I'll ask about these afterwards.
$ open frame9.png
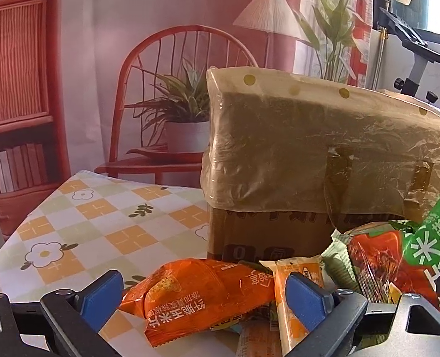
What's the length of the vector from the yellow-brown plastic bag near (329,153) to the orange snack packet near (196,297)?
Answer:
around 18.2 cm
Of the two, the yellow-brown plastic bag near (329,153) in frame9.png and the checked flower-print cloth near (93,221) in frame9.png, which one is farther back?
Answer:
the checked flower-print cloth
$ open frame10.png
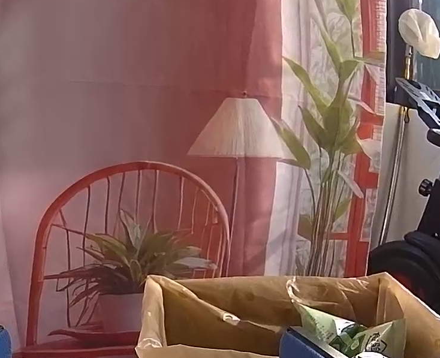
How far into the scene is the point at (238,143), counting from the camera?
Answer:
around 90.8 cm
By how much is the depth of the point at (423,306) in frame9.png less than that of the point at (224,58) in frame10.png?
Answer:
77.7 cm
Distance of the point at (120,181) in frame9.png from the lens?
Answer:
around 59.3 cm
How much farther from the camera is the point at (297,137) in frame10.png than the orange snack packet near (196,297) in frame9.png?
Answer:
76.6 cm
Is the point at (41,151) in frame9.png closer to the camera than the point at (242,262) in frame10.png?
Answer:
yes
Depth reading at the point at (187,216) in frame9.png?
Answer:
around 48.6 cm
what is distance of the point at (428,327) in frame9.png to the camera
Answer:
around 7.3 cm
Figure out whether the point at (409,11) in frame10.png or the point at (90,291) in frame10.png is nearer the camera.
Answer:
the point at (90,291) in frame10.png
